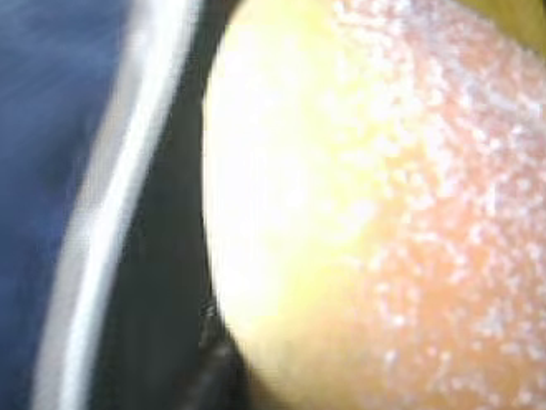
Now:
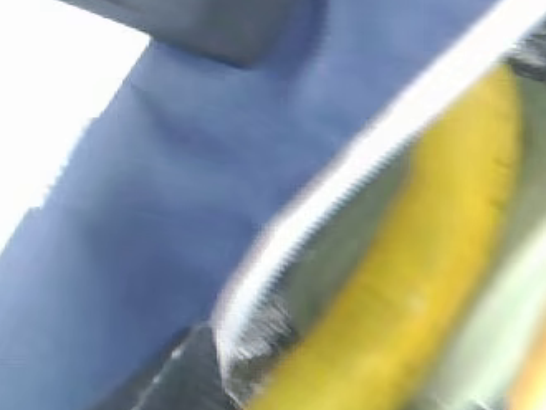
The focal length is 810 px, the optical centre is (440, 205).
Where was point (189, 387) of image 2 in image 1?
on the gripper
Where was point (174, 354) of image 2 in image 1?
on the gripper
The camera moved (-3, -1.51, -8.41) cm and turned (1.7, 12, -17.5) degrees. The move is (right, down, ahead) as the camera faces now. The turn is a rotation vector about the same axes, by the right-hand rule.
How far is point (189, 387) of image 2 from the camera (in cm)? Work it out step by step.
In image 1: it moves with the camera, so can't triangulate
Depth ≈ 10.4 cm
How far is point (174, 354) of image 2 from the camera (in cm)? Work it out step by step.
In image 1: it moves with the camera, so can't triangulate
Depth ≈ 10.4 cm
